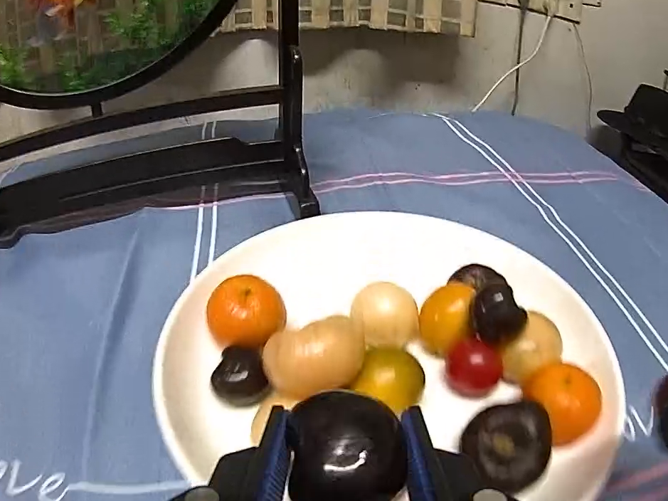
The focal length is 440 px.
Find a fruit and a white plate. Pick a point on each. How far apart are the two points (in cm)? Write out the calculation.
Fruit: pixel (242, 308), depth ≈ 23.1 cm
White plate: pixel (317, 260), depth ≈ 30.4 cm
Difference in the image plane ≈ 4.9 cm
Depth difference = 30.4 − 23.1 = 7.3 cm
Straight-line distance = √(difference in the image plane² + depth difference²) = √(4.9² + 7.3²) = 8.8 cm
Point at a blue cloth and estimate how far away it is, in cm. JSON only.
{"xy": [1, 418], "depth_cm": 20.3}
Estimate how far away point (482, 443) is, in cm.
18.5
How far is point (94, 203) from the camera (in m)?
0.354
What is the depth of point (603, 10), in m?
0.893
